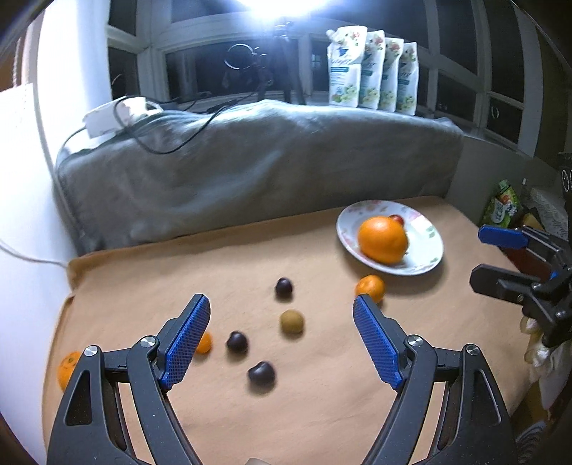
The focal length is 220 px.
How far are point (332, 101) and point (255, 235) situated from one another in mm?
393

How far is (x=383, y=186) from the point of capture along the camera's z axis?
38.4 centimetres

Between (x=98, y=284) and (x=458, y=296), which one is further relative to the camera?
(x=98, y=284)

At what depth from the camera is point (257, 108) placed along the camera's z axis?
27.4 centimetres

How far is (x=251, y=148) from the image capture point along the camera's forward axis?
28.6cm

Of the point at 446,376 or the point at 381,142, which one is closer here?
the point at 446,376

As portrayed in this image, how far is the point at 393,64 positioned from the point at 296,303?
0.592 m

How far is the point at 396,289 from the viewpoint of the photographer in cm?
26.2

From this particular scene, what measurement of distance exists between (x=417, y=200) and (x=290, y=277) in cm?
34.0

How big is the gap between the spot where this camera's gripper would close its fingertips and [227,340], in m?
0.122

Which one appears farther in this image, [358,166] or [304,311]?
[358,166]

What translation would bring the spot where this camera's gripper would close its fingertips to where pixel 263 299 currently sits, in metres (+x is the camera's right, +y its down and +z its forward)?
(-0.023, 0.042, 0.136)

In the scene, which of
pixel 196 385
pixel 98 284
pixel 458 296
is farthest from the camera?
pixel 98 284

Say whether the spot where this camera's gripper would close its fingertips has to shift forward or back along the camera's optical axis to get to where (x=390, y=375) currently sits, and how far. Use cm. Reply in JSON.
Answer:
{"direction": "back", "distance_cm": 6.8}

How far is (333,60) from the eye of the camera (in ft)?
1.335

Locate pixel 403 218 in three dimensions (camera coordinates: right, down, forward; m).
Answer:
(0.220, -0.035, 0.354)

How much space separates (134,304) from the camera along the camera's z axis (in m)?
0.252

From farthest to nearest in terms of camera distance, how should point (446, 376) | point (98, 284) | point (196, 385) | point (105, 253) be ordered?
1. point (105, 253)
2. point (98, 284)
3. point (196, 385)
4. point (446, 376)

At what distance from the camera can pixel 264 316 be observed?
9.71 inches

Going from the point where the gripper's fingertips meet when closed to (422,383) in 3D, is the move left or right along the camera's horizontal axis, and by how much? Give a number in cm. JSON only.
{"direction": "right", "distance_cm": 4.5}

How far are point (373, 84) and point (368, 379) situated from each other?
1.928 feet

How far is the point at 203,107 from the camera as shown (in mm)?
834

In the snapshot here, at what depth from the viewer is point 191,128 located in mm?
255

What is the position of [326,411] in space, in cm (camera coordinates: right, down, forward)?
(4.1, 16.3, 15.5)

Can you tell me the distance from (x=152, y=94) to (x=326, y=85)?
823 mm

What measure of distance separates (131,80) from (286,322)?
104.1 centimetres

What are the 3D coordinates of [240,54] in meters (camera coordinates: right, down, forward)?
(-0.195, -0.866, 0.756)
